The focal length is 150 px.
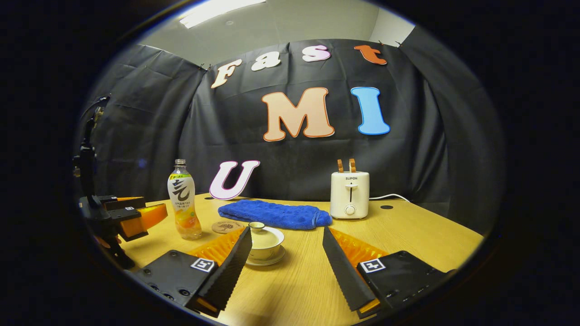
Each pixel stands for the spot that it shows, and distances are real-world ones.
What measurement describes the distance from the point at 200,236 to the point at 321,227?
0.34m

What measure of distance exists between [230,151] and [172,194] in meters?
0.65

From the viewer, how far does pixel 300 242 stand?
307 millimetres

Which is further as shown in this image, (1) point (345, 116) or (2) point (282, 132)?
(2) point (282, 132)

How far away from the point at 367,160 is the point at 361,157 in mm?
34

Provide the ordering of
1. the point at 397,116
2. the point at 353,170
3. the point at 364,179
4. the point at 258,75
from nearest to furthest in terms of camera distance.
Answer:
the point at 364,179, the point at 353,170, the point at 397,116, the point at 258,75

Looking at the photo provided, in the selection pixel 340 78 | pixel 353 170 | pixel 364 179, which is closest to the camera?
pixel 364 179

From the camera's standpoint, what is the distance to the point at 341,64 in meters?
0.65

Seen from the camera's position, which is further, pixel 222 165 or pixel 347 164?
pixel 222 165

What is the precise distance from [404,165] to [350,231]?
49.1cm

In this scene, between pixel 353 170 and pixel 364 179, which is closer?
pixel 364 179

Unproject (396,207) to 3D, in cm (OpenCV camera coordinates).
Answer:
(43.8, 19.4, 46.3)

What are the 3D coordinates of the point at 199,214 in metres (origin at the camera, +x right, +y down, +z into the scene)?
(-0.346, 0.207, 0.446)

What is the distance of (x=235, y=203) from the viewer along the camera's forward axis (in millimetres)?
505

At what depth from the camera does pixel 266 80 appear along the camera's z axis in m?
0.78

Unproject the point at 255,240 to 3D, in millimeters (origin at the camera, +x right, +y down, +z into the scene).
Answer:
(-57, 136, 203)

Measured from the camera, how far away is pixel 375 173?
616 millimetres

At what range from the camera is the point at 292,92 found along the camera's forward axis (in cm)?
73.7

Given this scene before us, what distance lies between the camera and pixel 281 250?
9.51 inches

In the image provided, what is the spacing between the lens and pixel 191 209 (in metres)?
0.27

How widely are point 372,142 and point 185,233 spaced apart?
0.81 metres

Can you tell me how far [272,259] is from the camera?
0.21 metres

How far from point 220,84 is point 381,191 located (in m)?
1.34
